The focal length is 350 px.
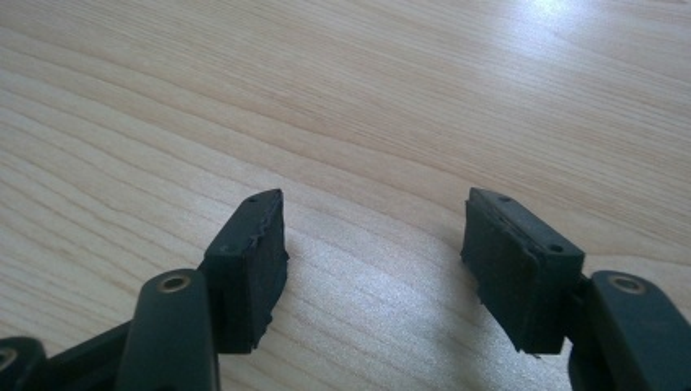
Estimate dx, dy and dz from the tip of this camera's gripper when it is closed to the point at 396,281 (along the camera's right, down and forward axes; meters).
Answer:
(0.007, 0.017, -0.008)

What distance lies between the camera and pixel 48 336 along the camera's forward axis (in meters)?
0.098

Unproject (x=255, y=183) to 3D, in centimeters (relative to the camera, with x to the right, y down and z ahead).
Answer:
(-3.1, -0.5, 12.3)

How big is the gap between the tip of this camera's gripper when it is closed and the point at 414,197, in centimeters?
1.8

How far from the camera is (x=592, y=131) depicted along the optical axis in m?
0.132

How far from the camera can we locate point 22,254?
0.110 meters

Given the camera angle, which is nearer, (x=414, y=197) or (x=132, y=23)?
(x=414, y=197)

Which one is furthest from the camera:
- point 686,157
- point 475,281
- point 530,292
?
point 686,157

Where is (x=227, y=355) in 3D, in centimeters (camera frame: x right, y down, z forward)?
(-3.1, 4.3, 9.4)

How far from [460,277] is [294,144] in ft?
0.241

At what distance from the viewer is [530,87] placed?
0.474 feet

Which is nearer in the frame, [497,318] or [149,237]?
[497,318]

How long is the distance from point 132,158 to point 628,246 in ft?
0.555

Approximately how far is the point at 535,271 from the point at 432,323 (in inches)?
1.58

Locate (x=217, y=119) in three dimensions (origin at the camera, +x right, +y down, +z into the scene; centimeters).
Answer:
(-4.9, -3.0, 13.8)

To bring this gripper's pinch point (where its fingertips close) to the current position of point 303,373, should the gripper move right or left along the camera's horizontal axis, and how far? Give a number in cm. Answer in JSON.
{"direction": "left", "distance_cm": 1.9}

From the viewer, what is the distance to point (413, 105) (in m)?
0.140

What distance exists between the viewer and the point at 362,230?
0.113m

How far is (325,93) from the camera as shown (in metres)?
0.144

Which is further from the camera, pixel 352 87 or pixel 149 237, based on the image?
pixel 352 87

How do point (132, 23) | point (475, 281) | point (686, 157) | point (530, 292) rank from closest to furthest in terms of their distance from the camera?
point (530, 292), point (475, 281), point (686, 157), point (132, 23)

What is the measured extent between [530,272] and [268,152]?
0.094 metres

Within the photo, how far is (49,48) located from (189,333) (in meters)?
0.181

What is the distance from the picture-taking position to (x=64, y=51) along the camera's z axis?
0.526ft

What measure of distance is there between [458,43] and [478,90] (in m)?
0.030

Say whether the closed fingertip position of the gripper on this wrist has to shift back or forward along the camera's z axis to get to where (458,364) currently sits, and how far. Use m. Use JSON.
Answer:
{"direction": "back", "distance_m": 0.019}

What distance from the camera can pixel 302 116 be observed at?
0.138 m
